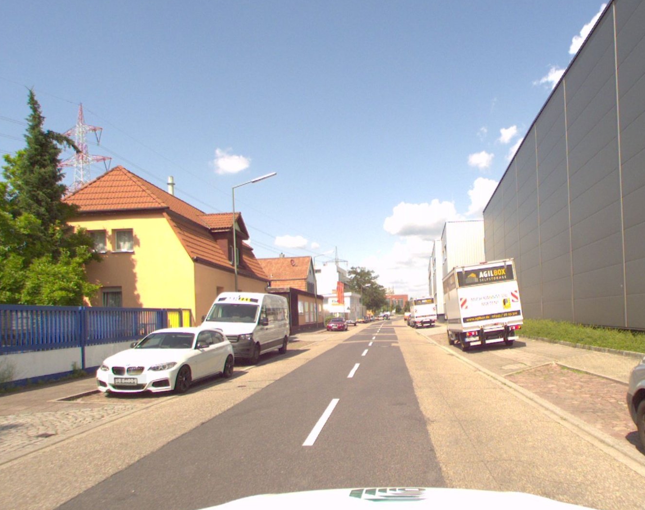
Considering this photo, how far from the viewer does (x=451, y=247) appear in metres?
49.2

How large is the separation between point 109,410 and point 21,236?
1110cm

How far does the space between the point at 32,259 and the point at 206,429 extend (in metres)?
14.0

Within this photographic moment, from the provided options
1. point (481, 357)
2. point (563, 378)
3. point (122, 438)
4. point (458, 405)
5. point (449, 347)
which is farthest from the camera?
point (449, 347)

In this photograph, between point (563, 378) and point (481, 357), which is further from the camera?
point (481, 357)

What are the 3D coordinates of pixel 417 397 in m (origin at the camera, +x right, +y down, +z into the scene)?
(1.75, 2.57, 8.16)

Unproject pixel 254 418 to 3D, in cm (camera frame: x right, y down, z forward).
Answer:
(-100, 247, 706)

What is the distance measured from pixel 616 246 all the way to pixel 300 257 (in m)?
58.4

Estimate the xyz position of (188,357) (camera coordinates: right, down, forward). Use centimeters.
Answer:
(-294, 233, 1083)

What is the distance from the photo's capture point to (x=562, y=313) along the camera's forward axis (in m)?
20.0

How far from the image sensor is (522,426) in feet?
18.8

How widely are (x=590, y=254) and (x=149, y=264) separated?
17.7 meters

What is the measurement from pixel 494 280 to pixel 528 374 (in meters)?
6.70

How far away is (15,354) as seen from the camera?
1177 centimetres

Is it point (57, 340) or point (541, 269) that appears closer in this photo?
point (57, 340)

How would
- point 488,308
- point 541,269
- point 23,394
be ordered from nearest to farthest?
point 23,394
point 488,308
point 541,269

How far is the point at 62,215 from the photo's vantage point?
1957 centimetres

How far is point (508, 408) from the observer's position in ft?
22.7

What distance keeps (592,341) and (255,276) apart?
66.2 feet

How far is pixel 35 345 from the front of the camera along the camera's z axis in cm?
1208

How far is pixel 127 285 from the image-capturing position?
2144 cm

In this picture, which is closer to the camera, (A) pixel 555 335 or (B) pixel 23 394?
(B) pixel 23 394

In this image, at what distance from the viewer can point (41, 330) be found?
12.4 meters
